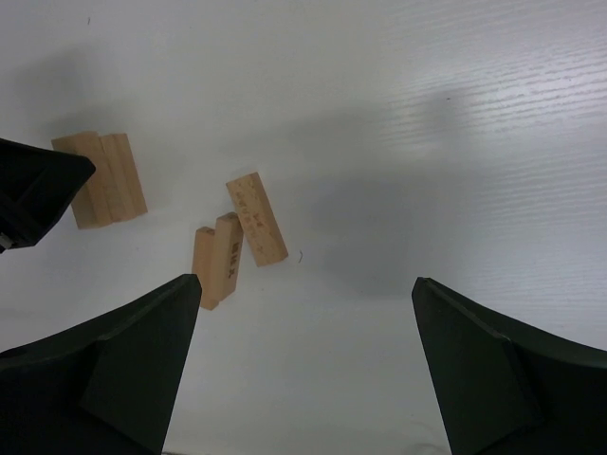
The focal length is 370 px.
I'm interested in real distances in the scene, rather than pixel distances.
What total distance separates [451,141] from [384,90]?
0.06 m

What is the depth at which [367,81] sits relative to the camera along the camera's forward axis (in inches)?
10.13

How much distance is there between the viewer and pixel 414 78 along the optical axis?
247mm

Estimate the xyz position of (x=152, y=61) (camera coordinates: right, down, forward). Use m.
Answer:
(-0.131, -0.142, 0.307)

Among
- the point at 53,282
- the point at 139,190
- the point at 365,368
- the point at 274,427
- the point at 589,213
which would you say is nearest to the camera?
the point at 589,213

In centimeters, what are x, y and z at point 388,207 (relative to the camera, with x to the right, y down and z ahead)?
(5.8, -1.8, 27.7)

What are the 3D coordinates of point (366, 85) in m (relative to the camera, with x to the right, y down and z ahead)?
(0.039, -0.102, 0.258)

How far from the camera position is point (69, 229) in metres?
0.40

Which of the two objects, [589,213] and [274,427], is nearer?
[589,213]

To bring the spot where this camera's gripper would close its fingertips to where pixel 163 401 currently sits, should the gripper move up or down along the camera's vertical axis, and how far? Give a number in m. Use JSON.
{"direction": "down", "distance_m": 0.030}

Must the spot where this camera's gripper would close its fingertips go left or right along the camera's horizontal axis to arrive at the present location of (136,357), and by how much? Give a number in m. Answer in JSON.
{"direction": "left", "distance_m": 0.042}

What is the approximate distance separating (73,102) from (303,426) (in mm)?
379

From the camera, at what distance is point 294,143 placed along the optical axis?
28.7 centimetres

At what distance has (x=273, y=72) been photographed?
277 millimetres

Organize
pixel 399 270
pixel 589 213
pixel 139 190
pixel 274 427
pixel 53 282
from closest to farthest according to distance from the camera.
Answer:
pixel 589 213, pixel 399 270, pixel 139 190, pixel 274 427, pixel 53 282

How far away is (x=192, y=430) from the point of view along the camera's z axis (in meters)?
0.42

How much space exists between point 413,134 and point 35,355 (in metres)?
0.24

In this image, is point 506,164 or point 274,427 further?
point 274,427

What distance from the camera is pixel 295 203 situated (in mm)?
301

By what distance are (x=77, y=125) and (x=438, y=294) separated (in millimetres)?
371

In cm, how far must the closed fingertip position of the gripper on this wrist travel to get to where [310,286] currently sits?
17.1

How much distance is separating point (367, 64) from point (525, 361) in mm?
230

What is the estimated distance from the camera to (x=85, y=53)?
12.84 inches

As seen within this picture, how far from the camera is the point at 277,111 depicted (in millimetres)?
284

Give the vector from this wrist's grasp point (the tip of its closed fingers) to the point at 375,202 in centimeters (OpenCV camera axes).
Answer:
(5.1, -4.4, 13.1)

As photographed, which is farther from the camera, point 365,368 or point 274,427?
point 274,427

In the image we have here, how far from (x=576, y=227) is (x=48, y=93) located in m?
0.46
